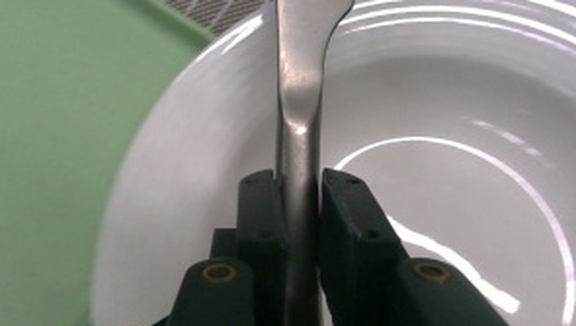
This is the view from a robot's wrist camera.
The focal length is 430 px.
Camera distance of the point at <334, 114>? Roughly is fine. 16cm
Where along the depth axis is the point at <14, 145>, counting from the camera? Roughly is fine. 17cm
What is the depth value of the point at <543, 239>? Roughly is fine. 15cm
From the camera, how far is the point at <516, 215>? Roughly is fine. 16cm
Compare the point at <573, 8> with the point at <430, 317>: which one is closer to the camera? the point at <430, 317>
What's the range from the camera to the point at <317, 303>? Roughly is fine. 10cm
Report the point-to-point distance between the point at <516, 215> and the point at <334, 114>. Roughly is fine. 7cm
